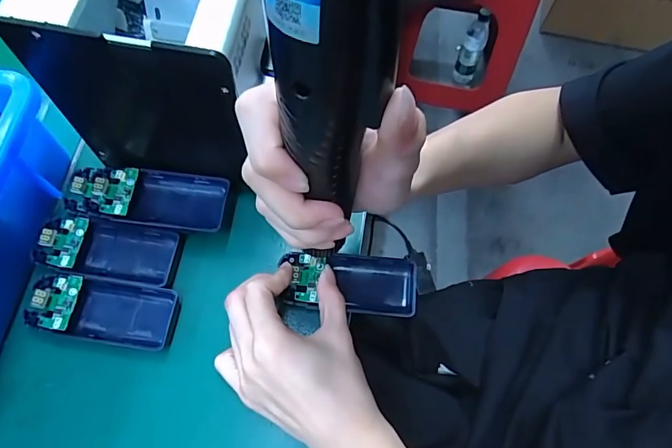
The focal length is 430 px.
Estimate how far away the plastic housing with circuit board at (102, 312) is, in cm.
31.5
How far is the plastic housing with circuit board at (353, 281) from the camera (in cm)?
32.4
